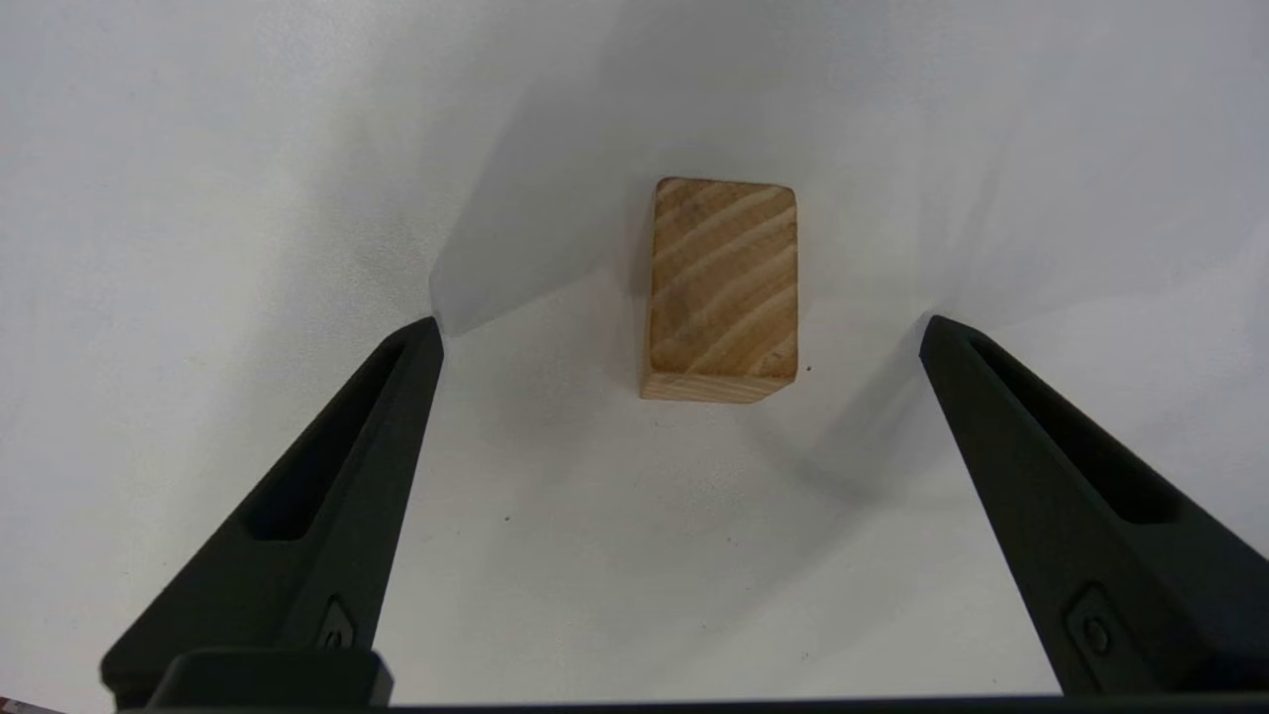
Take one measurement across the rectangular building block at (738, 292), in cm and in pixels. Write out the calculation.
Actual size ≈ 2.5 cm
Opposite edges: (649, 287), (799, 297)
Size in the image = √((799 − 649)² + (297 − 287)²) = 150 px
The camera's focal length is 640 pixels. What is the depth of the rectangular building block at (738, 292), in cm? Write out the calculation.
Distance = focal length × actual size / size in the image = 640 × 2.5 / 150 = 10.7 cm
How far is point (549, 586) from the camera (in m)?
0.177
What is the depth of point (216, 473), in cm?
15.4
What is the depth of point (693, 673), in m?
0.201
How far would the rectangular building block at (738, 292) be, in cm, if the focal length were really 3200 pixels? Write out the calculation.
Distance = focal length × actual size / size in the image = 3200 × 2.5 / 150 = 53.3 cm
